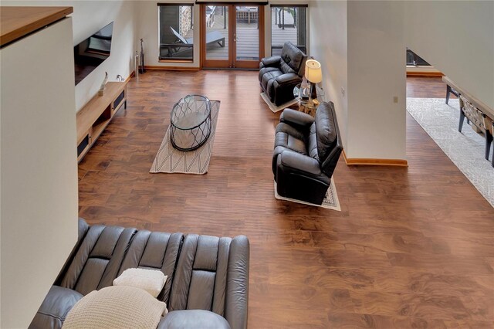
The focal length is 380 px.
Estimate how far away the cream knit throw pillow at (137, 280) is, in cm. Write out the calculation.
Edge pixels: (116, 277), (161, 291)
Physical span ≈ 32.2 cm
Span in pixels = √((161 − 116)² + (291 − 277)²) = 47 px
Depth = focal length × physical span / span in pixels = 380 × 32.2 / 47 = 260.3 cm
